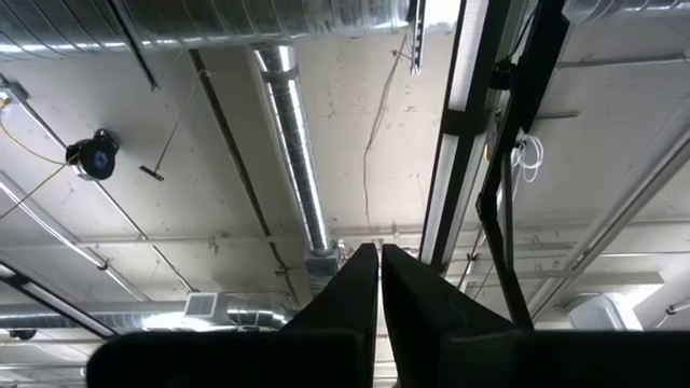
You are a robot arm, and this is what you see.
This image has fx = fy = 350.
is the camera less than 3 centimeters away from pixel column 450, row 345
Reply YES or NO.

NO

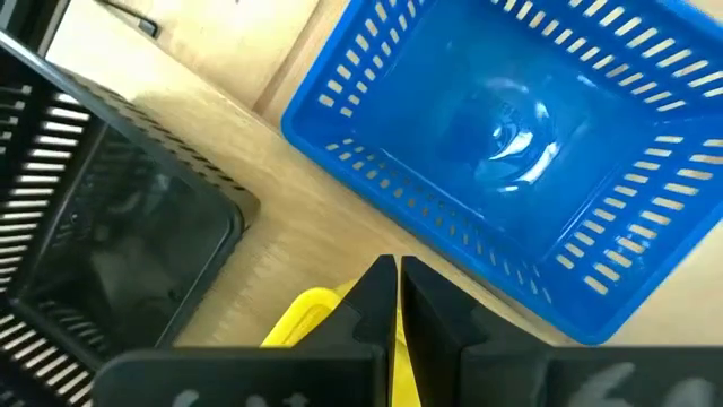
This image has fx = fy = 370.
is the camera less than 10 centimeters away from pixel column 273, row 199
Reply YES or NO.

NO

